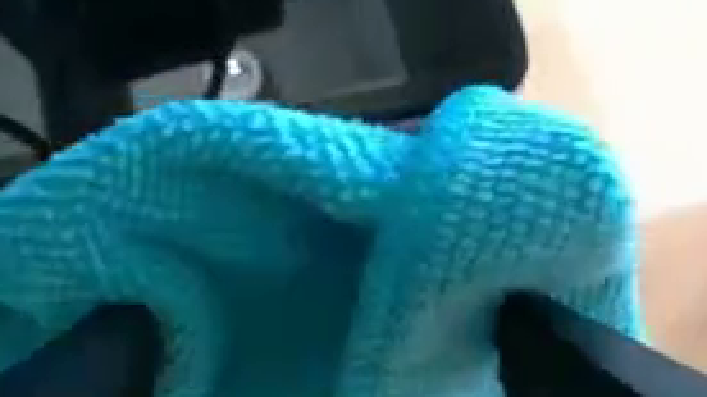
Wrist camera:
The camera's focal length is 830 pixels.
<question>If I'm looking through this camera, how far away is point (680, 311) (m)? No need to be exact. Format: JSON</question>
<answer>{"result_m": 0.18}</answer>
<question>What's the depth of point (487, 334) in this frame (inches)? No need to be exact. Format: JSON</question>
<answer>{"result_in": 4}</answer>
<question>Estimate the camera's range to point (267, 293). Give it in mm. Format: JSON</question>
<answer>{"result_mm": 100}</answer>
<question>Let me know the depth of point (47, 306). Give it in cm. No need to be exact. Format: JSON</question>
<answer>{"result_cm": 9}</answer>
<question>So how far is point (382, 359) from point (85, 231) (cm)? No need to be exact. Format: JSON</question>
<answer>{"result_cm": 4}</answer>
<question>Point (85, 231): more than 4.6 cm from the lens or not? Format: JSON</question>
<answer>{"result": true}</answer>
